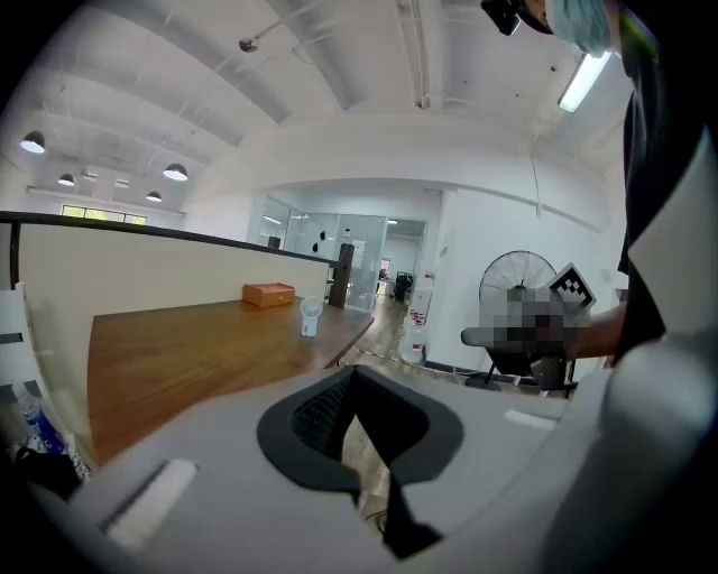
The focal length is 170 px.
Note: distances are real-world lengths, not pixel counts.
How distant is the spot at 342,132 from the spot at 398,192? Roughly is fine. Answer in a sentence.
Taking depth into account, the spot at 398,192 and the spot at 342,132 are 1.9 m apart.
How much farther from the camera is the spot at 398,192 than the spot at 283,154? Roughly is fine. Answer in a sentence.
The depth of the spot at 398,192 exceeds that of the spot at 283,154 by 1.1 m.
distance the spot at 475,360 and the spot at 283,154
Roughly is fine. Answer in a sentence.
distance from the spot at 475,360 to the spot at 283,154 is roughly 4.5 m
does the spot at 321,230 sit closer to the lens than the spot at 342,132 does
nope
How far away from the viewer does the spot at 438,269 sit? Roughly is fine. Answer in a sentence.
The spot at 438,269 appears at a camera distance of 2.6 m.
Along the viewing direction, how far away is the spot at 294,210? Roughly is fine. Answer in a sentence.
The spot at 294,210 sits 4.5 m from the camera.
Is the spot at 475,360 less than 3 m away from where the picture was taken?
yep
